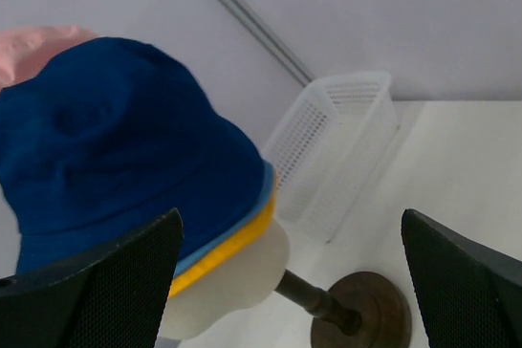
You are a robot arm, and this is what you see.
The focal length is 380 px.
Q: Moving your eyes downward from the top of the picture, which do you hit first: the pink hat at pixel (18, 53) or the navy hat at pixel (112, 140)?
A. the navy hat
B. the pink hat
A: B
Q: From the camera's view, which side of the navy hat at pixel (112, 140) should you push, right or left, to slide it toward the pink hat at pixel (18, 53)?
A. left
B. right
A: B
Q: If a point cloud filter discards everything beyond a cutoff distance, which of the pink hat at pixel (18, 53) or the navy hat at pixel (112, 140) could survive while the other is cut?
A. the navy hat
B. the pink hat
A: A
